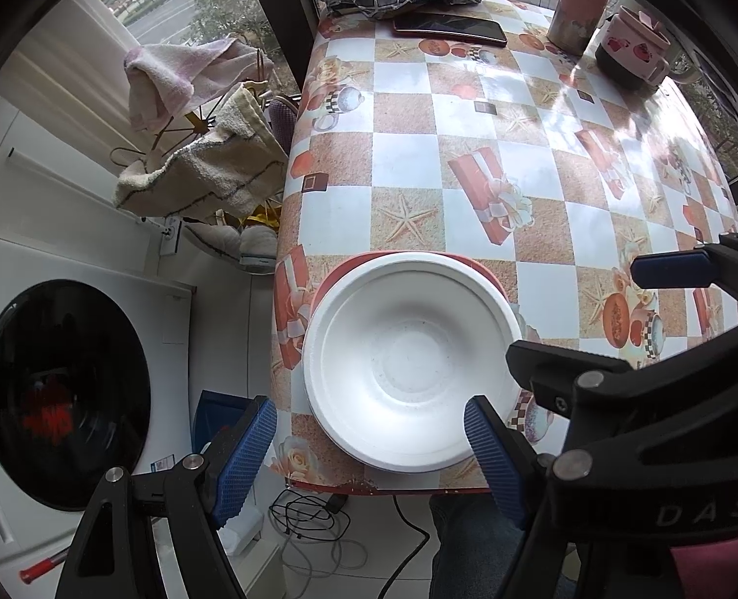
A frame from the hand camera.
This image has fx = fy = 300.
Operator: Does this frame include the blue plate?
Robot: No
Operator: Give a pixel on the white foam bowl, and its distance along the optical axis in metres.
Robot: (406,359), 0.21 m
Operator: Where in the image can you see the table?
Robot: (474,135)
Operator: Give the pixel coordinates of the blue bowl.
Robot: Can't see any blue bowl
